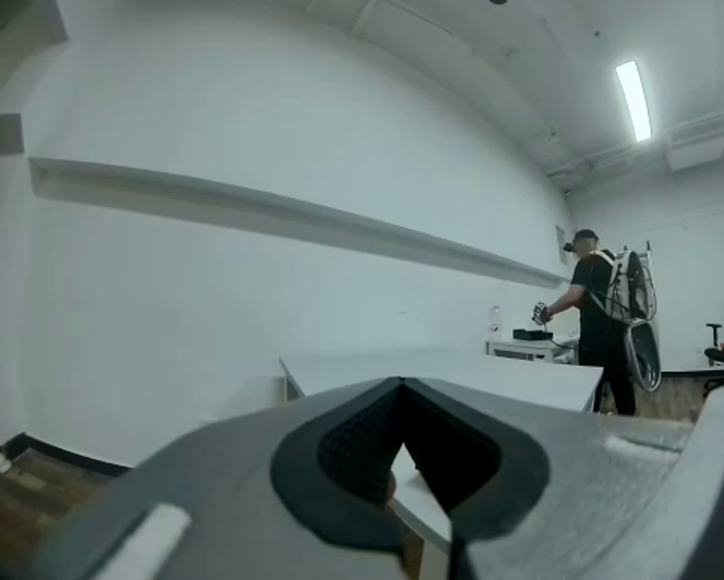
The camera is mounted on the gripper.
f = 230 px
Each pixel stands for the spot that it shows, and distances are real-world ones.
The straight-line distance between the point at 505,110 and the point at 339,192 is 1.95 metres.
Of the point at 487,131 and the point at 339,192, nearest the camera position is the point at 339,192.
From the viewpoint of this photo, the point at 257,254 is 1.01 metres away.
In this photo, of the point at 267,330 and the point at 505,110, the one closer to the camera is the point at 267,330.
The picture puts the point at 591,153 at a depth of 1.53 metres.
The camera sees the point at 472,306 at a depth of 1.55 metres.
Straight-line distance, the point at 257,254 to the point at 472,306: 1.44 metres.
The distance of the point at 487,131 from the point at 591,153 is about 1.47 metres.
